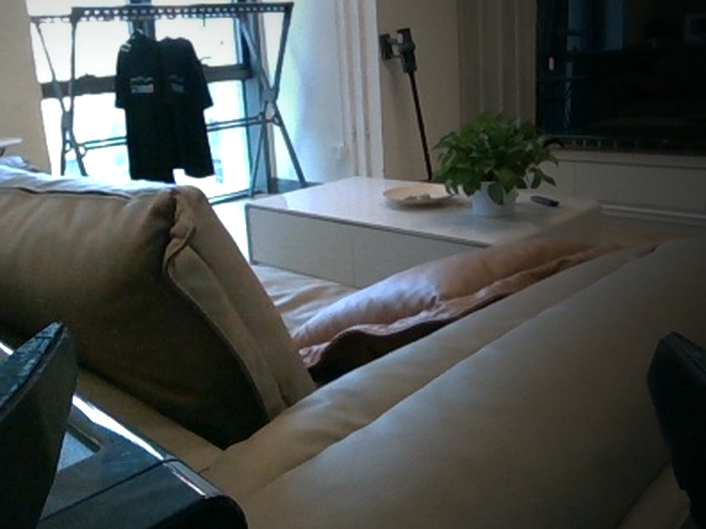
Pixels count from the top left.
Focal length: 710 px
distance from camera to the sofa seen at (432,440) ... 532 mm
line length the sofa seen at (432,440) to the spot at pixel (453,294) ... 507 mm
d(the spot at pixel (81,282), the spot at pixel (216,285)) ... 130 mm
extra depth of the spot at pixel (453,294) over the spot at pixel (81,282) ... 377 mm
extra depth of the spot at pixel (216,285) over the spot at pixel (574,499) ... 117 mm
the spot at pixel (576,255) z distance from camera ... 1165 mm
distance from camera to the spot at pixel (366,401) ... 634 mm
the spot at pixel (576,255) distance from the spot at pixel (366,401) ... 645 mm
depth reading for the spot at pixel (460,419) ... 558 mm
